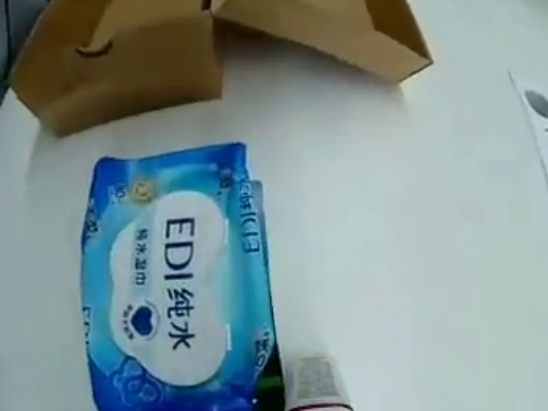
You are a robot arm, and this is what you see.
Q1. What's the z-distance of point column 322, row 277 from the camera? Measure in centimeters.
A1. 21.0 centimeters.

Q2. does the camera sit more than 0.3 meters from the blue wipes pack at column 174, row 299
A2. No.

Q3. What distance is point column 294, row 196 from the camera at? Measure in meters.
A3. 0.230 meters.

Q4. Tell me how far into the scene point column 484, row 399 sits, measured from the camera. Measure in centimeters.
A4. 17.7 centimeters.

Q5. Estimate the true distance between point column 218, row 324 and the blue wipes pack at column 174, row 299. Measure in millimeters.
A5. 29 millimeters.

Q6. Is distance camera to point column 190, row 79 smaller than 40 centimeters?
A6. Yes.

